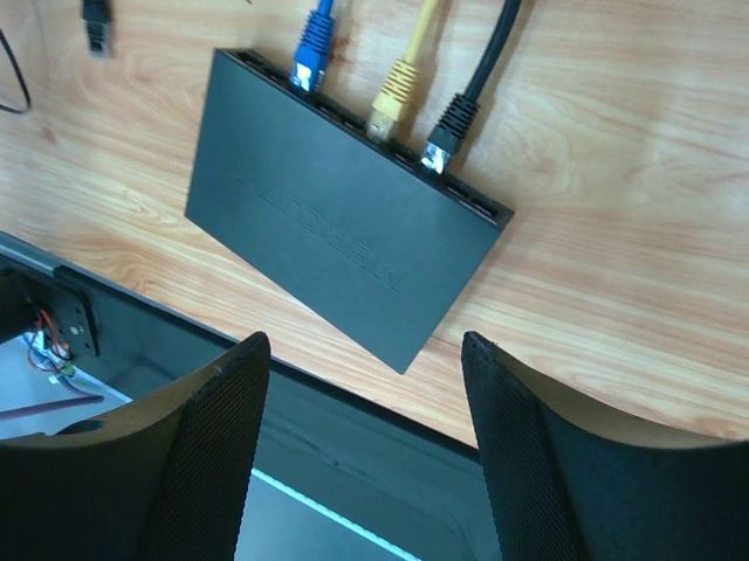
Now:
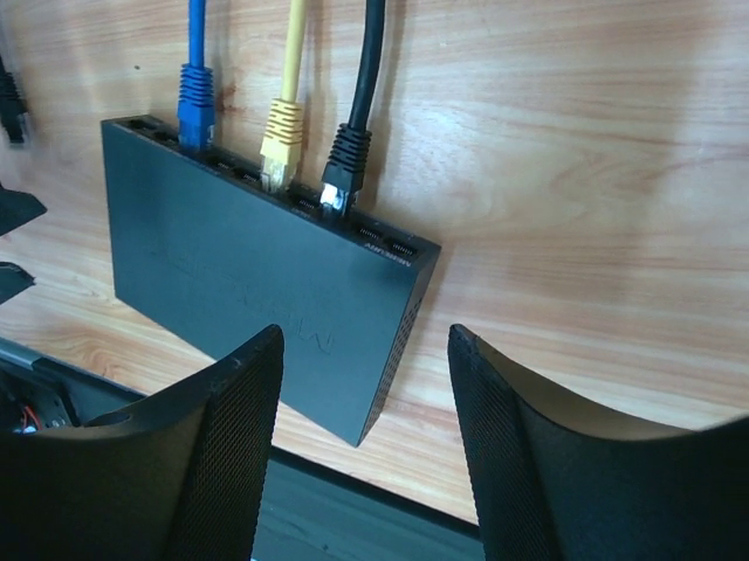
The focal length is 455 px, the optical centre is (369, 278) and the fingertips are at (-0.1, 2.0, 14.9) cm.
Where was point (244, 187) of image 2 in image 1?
[351, 133]
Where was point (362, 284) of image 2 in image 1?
[445, 235]
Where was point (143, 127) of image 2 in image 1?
[248, 61]
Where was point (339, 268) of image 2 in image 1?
[428, 218]
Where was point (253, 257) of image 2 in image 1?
[344, 197]
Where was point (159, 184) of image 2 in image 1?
[263, 116]
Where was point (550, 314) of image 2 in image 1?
[598, 282]
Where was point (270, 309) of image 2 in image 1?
[349, 245]
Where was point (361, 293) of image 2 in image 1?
[441, 244]
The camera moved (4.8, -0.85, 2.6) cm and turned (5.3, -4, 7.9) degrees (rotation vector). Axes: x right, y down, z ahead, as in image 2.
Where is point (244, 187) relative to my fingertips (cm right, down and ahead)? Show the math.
Match in image 1: (351, 133)
Lens distortion: small
Without the rotation = (351, 133) rotated by (-5.3, 4, -7.9) degrees = (366, 180)
Parallax in x = 366 - 244 = 122 px
Pixels from centre = 366 - 369 = -3 px
Depth = (focal length * move right - pixels from centre * move ahead) / parallax = (455 * 4.8 - (-3) * 2.6) / 122 = (2184 - (-7.8)) / 122 = 2191.8 / 122 = 18.0 cm
Right of the camera = (x - centre x) * depth / focal length = (244 - 369) * 18.0 / 455 = -4.9 cm
Down from the camera = (y - centre y) * depth / focal length = (187 - 278) * 18.0 / 455 = -3.6 cm
Offset = (right, down, depth) - fingertips = (-4.9, -3.6, 18.0) - (-0.1, 2.0, 14.9) = (-4.8, -5.6, 3.1) cm
Between the fingers? no
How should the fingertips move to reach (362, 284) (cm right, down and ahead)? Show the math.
Match in image 1: (445, 235)
Lens distortion: small
Without the rotation = (445, 235) rotated by (-5.3, 4, -7.9) degrees = (474, 264)
Parallax in x = 474 - 362 = 112 px
Pixels from centre = 474 - 369 = 105 px
Depth = (focal length * move right - pixels from centre * move ahead) / parallax = (455 * 4.8 - 105 * 2.6) / 112 = (2184 - 273) / 112 = 1911 / 112 = 17.1 cm
Right of the camera = (x - centre x) * depth / focal length = (362 - 369) * 17.1 / 455 = -0.3 cm
Down from the camera = (y - centre y) * depth / focal length = (284 - 278) * 17.1 / 455 = 0.2 cm
Offset = (right, down, depth) - fingertips = (-0.3, 0.2, 17.1) - (-0.1, 2.0, 14.9) = (-0.2, -1.8, 2.2) cm
Between the fingers? no
